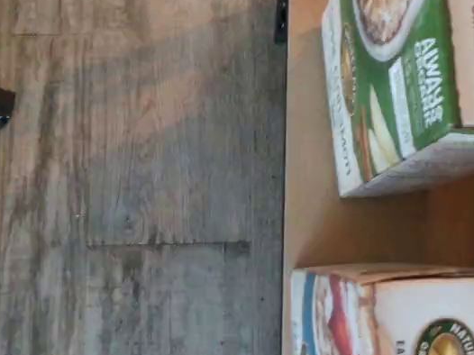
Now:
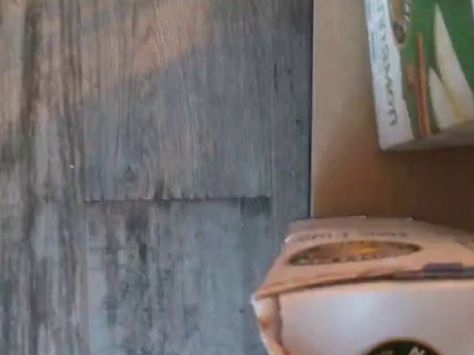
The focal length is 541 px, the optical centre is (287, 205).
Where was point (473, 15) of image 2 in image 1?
[391, 92]
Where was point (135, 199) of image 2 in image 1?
[132, 244]
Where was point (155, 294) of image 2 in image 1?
[145, 328]
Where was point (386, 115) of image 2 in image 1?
[343, 167]
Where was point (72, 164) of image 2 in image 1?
[78, 213]
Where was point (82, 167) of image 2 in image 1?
[86, 216]
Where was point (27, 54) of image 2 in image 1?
[44, 120]
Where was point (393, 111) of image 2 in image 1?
[348, 163]
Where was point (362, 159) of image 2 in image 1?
[326, 205]
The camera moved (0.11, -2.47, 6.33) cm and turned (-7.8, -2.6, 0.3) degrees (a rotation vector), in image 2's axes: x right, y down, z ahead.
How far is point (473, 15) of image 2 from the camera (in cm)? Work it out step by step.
Same point in image 1: (391, 92)
Lens distortion: small
Without the rotation = (391, 92) rotated by (7.8, 2.6, -0.3) degrees = (421, 10)
Parallax in x = 421 − 473 = -52 px
Pixels from centre = 421 − 287 = 134 px
Depth = (focal length × move right − pixels from centre × move ahead) ÷ parallax = (541 × 0.11 − 134 × 6.33) ÷ (-52) = (59.51 − 848.22) ÷ (-52) = -788.71 ÷ (-52) = 15.2 cm
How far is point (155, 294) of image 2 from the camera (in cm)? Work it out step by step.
Same point in image 1: (145, 328)
Lens distortion: small
Without the rotation = (145, 328) rotated by (7.8, 2.6, -0.3) degrees = (174, 252)
Parallax in y = 252 − 294 = -42 px
Pixels from centre = 252 − 205 = 47 px
Depth = (focal length × move down − pixels from centre × move ahead) ÷ parallax = (541 × (-2.47) − 47 × 6.33) ÷ (-42) = (-1336.27 − 297.51) ÷ (-42) = -1633.78 ÷ (-42) = 38.9 cm
